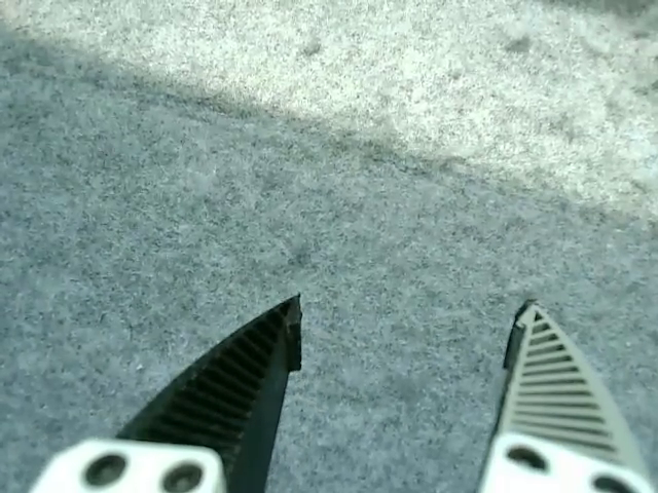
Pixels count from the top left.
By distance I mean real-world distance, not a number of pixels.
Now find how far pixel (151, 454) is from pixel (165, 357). 0.106 m
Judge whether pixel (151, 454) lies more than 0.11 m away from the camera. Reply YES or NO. NO
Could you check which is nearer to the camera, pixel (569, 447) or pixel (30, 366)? pixel (569, 447)
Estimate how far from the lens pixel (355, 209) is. 0.183 m
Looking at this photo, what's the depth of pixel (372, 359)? 0.172 m
